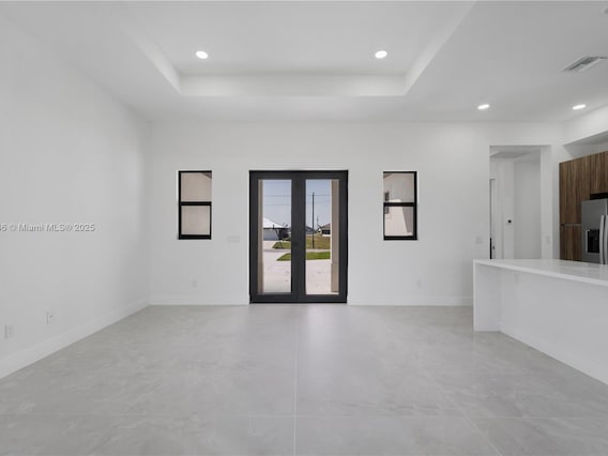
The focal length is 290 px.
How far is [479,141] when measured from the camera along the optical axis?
192 inches

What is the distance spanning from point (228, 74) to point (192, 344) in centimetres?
332

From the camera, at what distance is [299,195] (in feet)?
16.0

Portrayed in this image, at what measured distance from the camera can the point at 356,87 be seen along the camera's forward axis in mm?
3823

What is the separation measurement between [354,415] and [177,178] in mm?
4338

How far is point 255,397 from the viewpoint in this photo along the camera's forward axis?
204cm

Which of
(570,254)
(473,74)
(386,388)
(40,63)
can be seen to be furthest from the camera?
(570,254)

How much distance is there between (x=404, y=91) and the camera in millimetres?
3825

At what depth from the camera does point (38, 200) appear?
2680 millimetres

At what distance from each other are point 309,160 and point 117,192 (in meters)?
2.85

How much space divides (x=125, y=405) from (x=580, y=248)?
5.98 meters

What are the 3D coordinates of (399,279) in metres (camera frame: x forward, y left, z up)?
(4.81, -1.58, -0.86)

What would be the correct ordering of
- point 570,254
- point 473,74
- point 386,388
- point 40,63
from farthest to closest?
point 570,254 → point 473,74 → point 40,63 → point 386,388

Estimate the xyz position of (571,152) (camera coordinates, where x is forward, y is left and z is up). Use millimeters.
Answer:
(4863, -4415, 1247)

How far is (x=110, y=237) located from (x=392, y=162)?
431cm

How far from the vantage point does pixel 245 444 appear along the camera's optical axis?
1.59 m

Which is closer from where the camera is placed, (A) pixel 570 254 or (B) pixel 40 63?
(B) pixel 40 63

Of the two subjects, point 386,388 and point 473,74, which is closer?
point 386,388

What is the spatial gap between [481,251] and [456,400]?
3.49 meters

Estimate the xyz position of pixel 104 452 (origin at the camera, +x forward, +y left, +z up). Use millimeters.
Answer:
(1518, 1055, -1185)

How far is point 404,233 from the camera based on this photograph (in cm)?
490

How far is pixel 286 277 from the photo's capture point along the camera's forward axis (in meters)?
4.88
